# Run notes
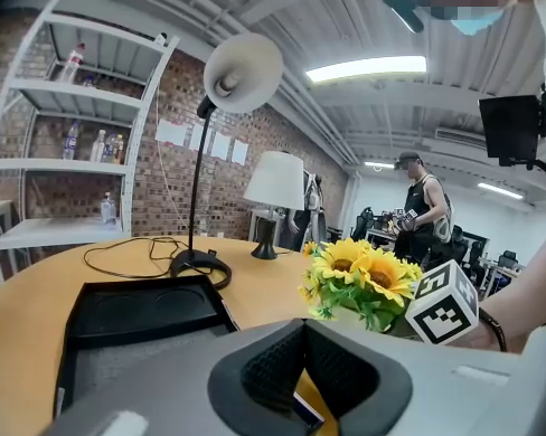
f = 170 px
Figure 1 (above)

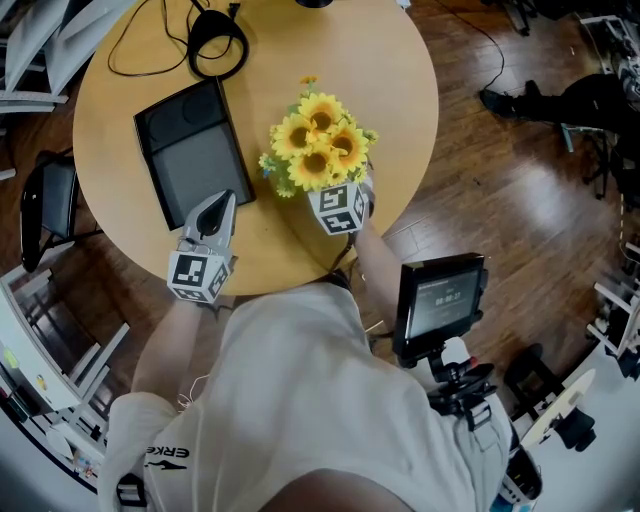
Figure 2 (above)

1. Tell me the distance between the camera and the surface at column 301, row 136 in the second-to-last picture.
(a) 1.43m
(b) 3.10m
(b)
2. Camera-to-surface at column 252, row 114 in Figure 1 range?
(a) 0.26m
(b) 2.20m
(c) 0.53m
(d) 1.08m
(b)
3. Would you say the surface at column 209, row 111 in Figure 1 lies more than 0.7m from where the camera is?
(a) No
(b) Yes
(a)
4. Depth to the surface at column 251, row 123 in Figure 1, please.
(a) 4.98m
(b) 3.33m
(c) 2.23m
(c)
